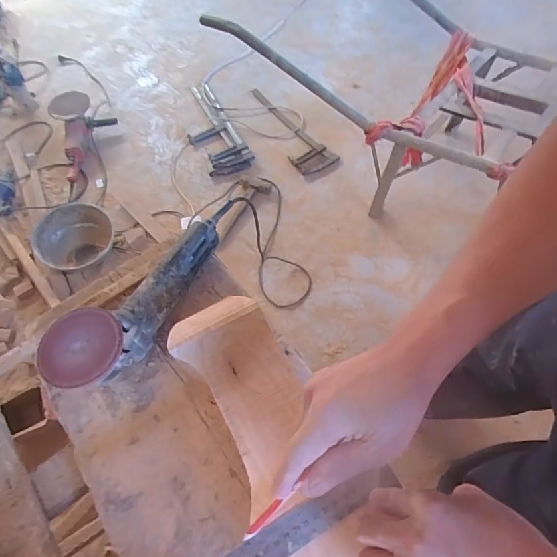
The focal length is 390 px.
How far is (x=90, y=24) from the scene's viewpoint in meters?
2.010

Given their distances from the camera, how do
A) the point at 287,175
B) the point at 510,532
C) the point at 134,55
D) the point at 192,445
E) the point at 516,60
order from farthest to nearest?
the point at 134,55 → the point at 287,175 → the point at 516,60 → the point at 192,445 → the point at 510,532

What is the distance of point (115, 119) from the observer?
169.5cm

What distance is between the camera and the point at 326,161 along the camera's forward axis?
1635mm

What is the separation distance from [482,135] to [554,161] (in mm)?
1016

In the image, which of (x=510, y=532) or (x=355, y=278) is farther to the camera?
(x=355, y=278)

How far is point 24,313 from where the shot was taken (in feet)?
4.334

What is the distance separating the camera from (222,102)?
5.816ft

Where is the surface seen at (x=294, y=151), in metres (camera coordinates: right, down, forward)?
(0.070, -0.544, 1.664)

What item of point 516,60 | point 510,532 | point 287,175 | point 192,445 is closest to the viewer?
point 510,532

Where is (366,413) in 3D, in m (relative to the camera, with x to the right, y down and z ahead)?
(0.062, 0.094, 0.272)

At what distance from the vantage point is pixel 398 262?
55.62 inches

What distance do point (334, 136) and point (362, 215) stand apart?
384 millimetres

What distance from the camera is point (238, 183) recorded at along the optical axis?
1.562 m

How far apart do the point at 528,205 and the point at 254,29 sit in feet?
7.260

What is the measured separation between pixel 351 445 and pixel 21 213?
5.269 ft

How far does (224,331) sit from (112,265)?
109.5 cm

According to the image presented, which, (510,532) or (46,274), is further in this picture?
(46,274)

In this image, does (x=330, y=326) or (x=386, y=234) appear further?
(x=386, y=234)

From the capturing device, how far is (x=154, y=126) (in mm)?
1715

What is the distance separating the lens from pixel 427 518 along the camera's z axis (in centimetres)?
27.2

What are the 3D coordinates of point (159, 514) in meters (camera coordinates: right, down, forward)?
(-0.140, 0.276, 0.455)

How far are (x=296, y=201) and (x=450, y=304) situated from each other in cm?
131.7
